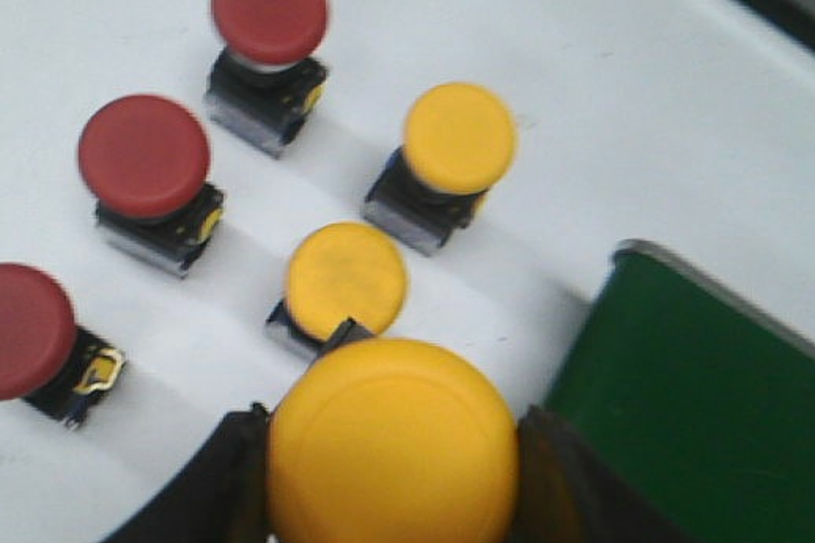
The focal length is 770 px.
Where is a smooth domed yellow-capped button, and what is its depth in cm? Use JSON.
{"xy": [346, 273], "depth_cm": 23.5}
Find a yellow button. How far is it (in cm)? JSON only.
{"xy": [395, 465], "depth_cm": 11.6}
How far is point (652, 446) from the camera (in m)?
0.245
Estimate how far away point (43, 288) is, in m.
0.216
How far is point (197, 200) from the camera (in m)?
0.264
